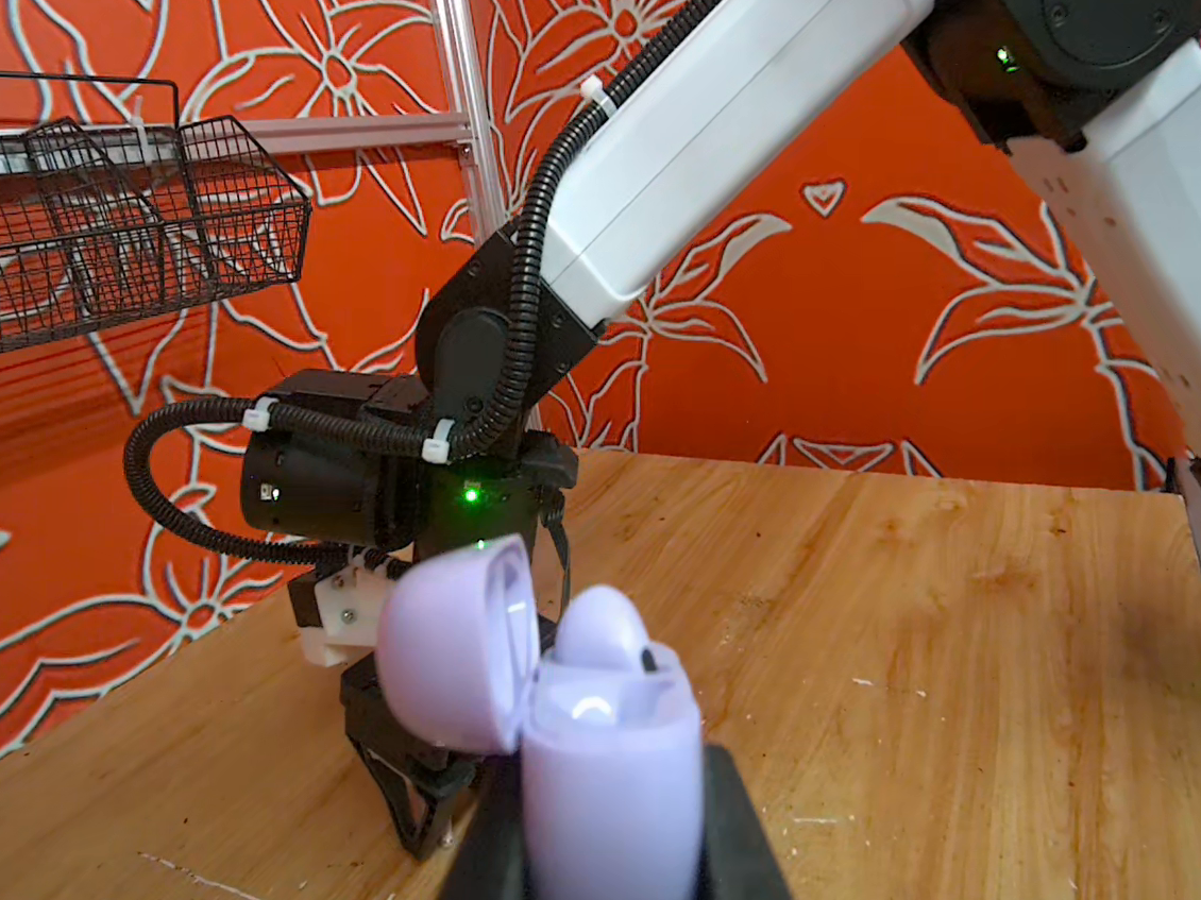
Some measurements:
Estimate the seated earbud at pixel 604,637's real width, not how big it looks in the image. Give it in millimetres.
11 mm
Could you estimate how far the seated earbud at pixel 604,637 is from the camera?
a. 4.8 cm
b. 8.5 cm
b
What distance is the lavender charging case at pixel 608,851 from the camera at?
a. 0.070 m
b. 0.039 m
a
